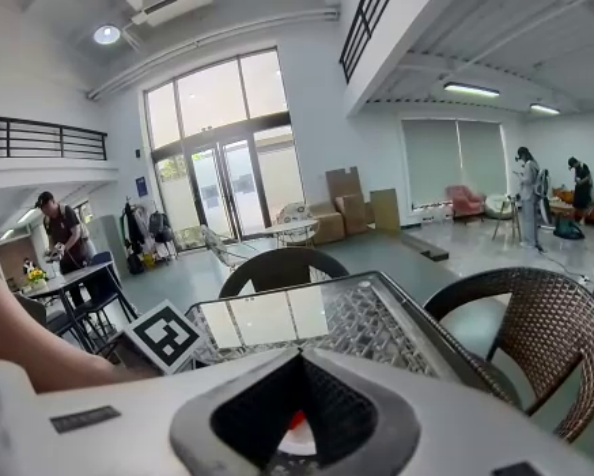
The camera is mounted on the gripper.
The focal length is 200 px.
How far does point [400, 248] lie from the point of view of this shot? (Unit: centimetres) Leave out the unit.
242.9
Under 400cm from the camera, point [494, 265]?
Yep.
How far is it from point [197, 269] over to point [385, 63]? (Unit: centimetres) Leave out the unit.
384.9
